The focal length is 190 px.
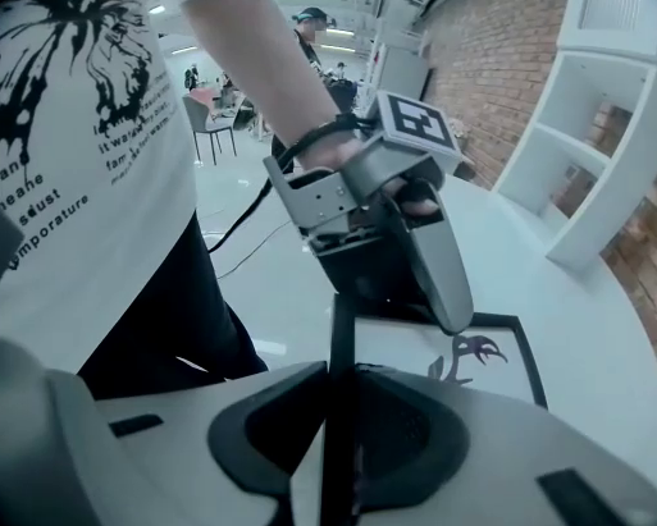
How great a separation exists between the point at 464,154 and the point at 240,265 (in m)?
1.645

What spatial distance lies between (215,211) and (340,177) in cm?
169.1

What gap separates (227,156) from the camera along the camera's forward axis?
217.3cm

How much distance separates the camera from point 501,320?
0.487ft

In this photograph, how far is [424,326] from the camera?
0.466 ft

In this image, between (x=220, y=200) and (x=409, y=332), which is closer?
(x=409, y=332)

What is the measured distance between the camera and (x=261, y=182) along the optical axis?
71.64 inches

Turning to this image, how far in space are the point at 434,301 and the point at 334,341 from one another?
0.251 feet

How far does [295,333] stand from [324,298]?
0.831 ft

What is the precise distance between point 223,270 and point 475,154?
1723 millimetres

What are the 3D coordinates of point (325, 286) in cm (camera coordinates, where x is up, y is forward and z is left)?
(-13.5, 113.2, 1.6)

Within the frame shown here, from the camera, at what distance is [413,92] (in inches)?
64.97

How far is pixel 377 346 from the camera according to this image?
131 mm

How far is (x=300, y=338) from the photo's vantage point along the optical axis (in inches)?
36.26

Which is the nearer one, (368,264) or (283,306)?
(368,264)

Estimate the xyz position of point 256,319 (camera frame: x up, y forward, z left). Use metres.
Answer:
(-0.291, 0.957, 0.373)

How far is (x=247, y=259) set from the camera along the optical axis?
47.11 inches

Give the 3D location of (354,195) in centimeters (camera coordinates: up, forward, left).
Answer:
(4.5, 12.4, -1.7)

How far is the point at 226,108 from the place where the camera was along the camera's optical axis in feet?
8.857

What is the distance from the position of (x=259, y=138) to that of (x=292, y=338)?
2.930 metres

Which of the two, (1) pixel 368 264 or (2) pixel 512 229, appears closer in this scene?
(1) pixel 368 264

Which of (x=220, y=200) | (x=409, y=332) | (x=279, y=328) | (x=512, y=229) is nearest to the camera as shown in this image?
(x=409, y=332)

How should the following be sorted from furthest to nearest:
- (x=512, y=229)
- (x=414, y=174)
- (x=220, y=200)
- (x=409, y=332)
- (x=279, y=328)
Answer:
(x=220, y=200) → (x=279, y=328) → (x=512, y=229) → (x=409, y=332) → (x=414, y=174)
